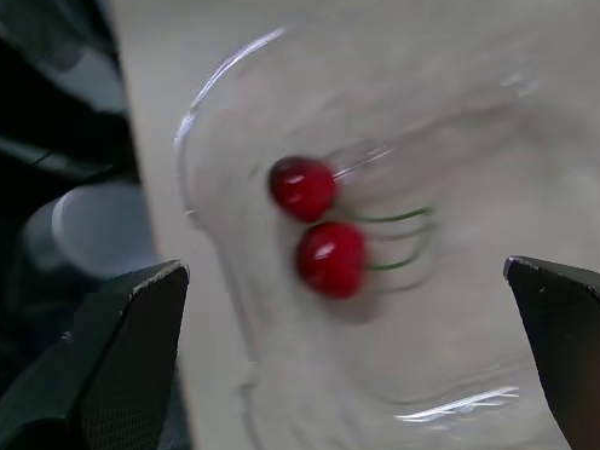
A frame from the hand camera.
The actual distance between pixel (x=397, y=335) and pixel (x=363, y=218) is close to 5.2 centimeters.
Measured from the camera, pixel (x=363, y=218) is 20.9 centimeters away.
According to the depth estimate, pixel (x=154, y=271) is 9.0 centimeters from the camera.
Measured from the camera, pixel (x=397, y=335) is 19.5 centimeters away.
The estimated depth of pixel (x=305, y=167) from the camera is 19.6 centimeters.
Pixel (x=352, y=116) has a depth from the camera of 21.6 centimeters.
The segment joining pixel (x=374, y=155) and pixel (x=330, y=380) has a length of 10.0 centimeters.
